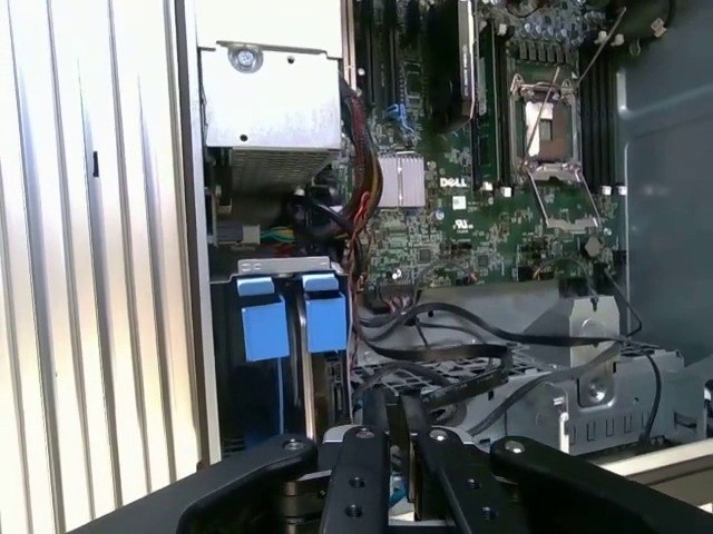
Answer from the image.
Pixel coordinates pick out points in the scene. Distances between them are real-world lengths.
point-to-point distance pixel (428, 282)–pixel (425, 218): 5.5 centimetres
point-to-point distance pixel (481, 344)–pixel (168, 347): 25.2 centimetres
point-to-point distance pixel (409, 225)–pixel (389, 256): 3.2 centimetres
pixel (428, 282) z distance from camera: 38.5 centimetres
